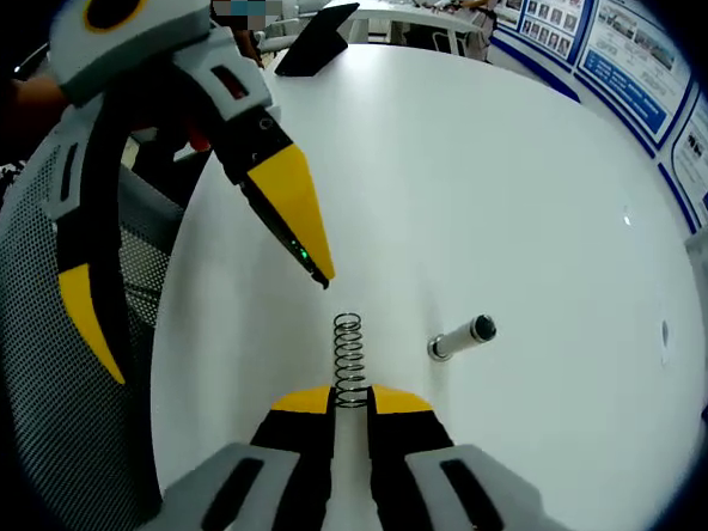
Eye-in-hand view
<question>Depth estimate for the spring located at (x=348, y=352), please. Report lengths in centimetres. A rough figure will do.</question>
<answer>Estimated at 14 centimetres.</answer>
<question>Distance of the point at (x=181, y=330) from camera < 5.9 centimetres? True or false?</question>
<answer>False.</answer>
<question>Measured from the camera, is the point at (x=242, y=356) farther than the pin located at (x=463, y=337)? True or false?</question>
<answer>True.</answer>
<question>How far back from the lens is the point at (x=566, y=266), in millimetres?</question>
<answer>Somewhere near 169 millimetres.</answer>
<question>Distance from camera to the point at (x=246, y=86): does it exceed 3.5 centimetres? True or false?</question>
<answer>True.</answer>
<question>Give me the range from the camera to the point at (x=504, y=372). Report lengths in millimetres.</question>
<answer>That's 134 millimetres.</answer>
